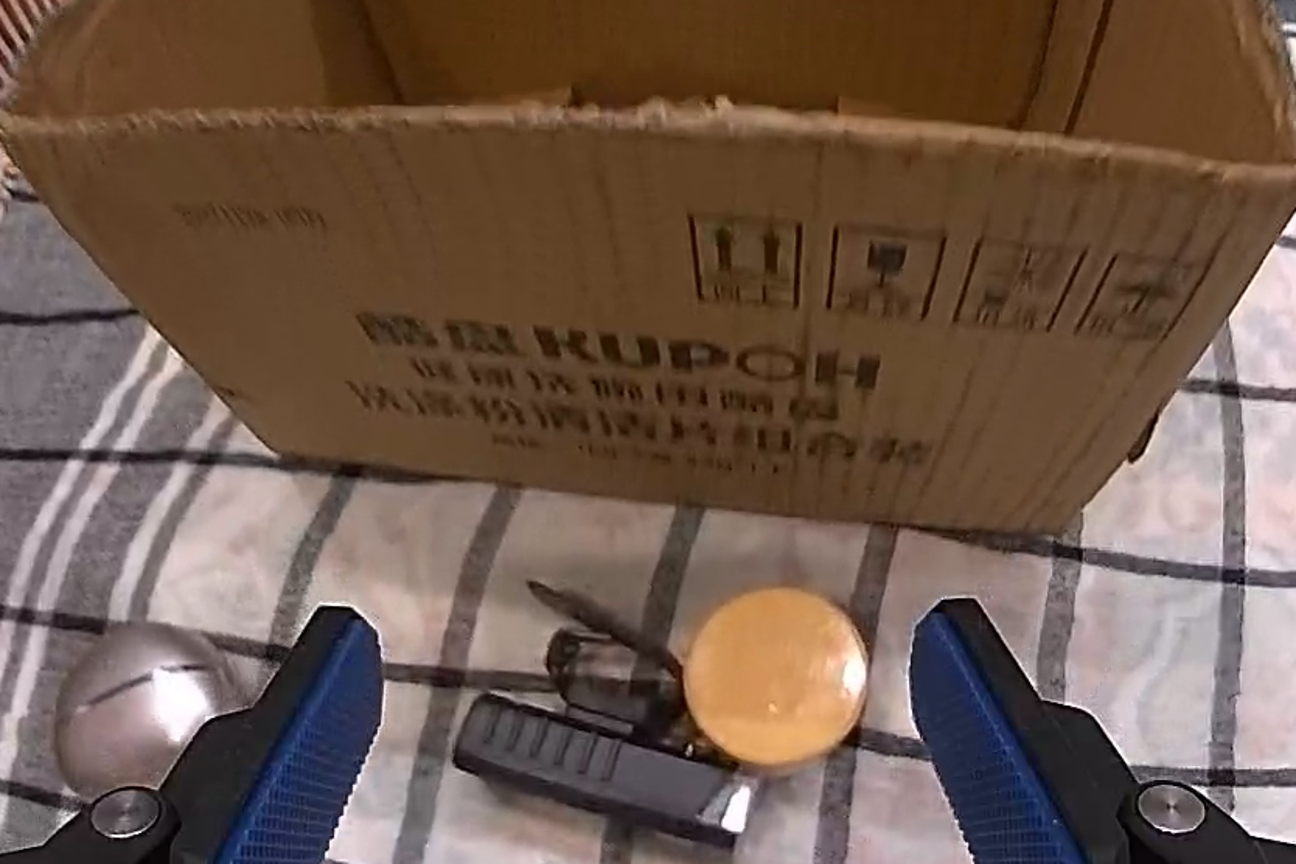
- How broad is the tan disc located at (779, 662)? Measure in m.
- 0.039 m
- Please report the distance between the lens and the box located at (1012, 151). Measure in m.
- 0.115 m
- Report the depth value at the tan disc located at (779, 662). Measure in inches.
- 7.7 in
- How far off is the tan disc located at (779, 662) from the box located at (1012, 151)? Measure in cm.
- 12.3 cm
